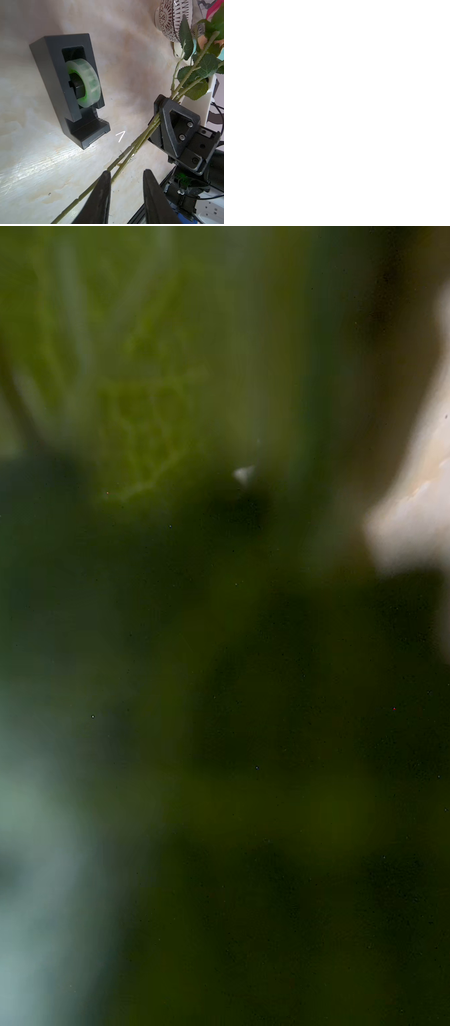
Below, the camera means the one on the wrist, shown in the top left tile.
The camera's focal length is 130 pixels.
(1) wrist cam: the tape at (85,83) above or below the jaws' center line, how far
[inches] Reply in plain English.
Solution: According to the wrist camera, the tape at (85,83) sits relative to the claw's center line at 2.1 inches up.
(2) Find the depth of the tape at (85,83). [inches] Reply in plain English.
Solution: From where the picture was taken, the tape at (85,83) is about 4.8 inches away.
(3) Does the tape at (85,83) appear on the right-hand side relative to the gripper?
Solution: no
